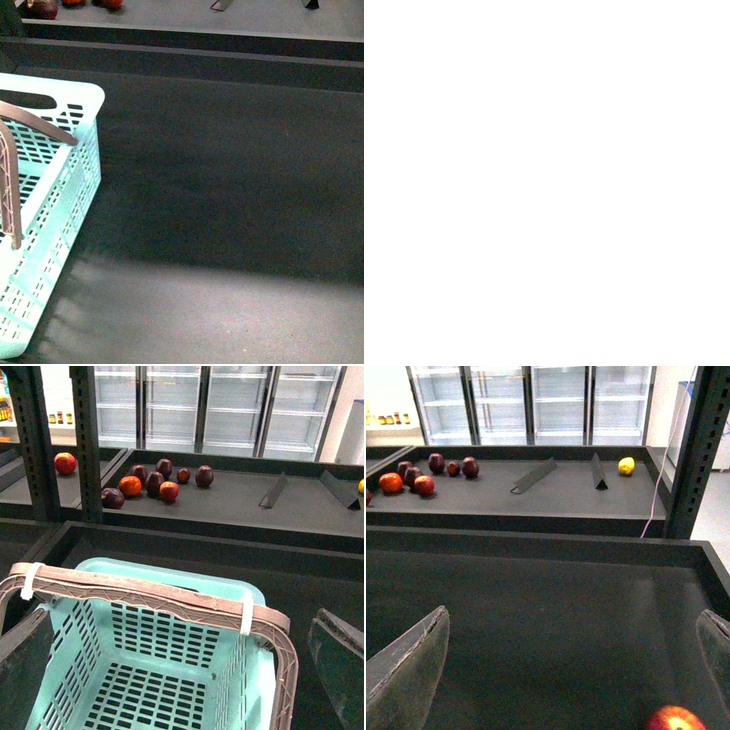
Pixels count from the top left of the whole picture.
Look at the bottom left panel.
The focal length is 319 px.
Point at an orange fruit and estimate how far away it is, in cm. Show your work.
Location: (130, 485)
Edges: (118, 486), (141, 486)
Span in the image = 141 - 118 = 23 px
True span ~ 9.2 cm
Depth = focal length * true span / span in the image = 319 * 9.2 / 23 = 127.6 cm
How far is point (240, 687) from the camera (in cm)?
40.0
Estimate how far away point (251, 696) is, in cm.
34.0
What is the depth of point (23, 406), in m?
0.768
